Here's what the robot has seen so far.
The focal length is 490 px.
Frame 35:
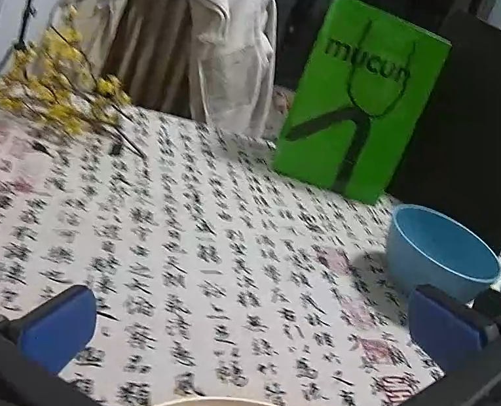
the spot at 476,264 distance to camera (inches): 22.2
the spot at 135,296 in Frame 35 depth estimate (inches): 15.5
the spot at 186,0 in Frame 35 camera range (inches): 49.5
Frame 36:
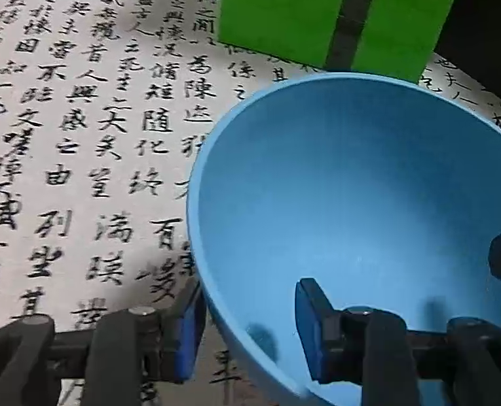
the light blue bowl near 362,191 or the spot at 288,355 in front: spot at 288,355
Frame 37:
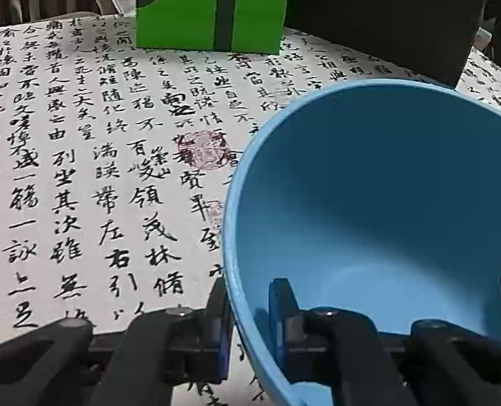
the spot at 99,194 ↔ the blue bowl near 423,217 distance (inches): 10.0
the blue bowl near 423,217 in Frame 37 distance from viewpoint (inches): 8.2
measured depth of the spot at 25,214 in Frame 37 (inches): 13.6
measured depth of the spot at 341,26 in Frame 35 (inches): 24.8
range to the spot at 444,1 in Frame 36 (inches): 12.6
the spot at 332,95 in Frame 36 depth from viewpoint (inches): 8.1
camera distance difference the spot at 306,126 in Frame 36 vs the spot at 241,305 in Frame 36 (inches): 1.1
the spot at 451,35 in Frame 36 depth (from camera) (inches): 16.5
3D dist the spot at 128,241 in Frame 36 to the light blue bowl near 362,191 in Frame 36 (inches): 5.1
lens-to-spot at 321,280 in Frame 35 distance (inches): 20.3
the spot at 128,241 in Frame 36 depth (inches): 10.5
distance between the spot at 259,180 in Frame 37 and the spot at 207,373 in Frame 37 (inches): 3.0
